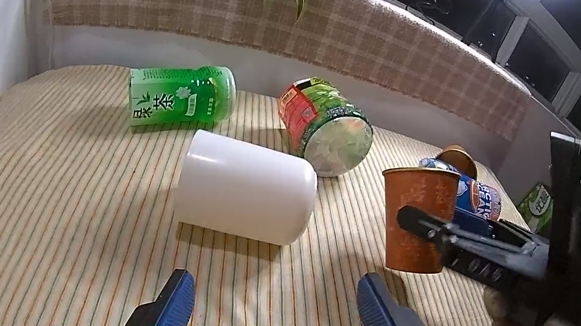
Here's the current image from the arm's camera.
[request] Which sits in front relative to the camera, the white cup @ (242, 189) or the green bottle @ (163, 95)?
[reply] It's the white cup.
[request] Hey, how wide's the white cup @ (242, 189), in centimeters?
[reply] Close to 6.8 centimeters.
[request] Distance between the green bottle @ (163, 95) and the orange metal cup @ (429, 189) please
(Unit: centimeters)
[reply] Estimated: 26.2 centimeters.
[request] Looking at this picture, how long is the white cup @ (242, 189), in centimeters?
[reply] It's 9.5 centimeters long.
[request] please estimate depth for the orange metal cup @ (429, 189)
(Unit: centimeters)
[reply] Looks like 22.0 centimeters.
